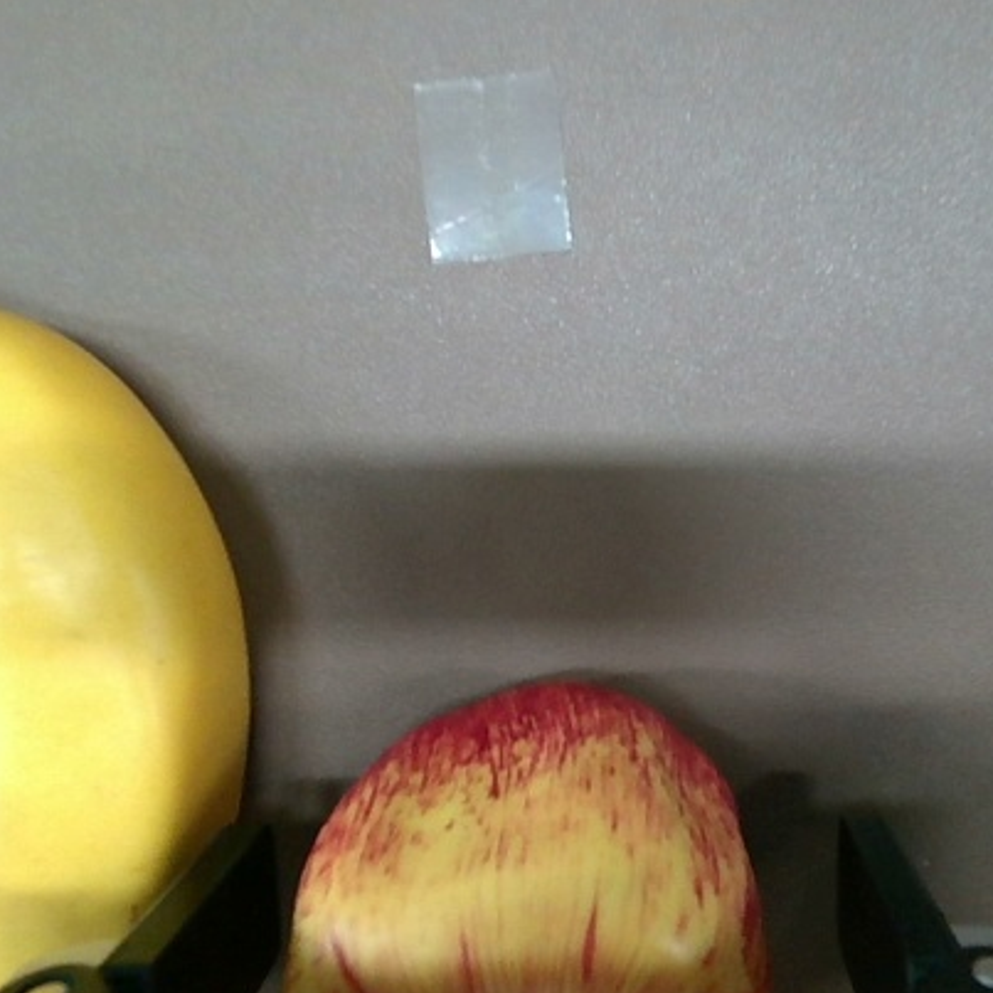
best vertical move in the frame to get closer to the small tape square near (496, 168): up
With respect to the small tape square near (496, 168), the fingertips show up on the right side of the frame.
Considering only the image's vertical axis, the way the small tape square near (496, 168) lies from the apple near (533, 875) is up.
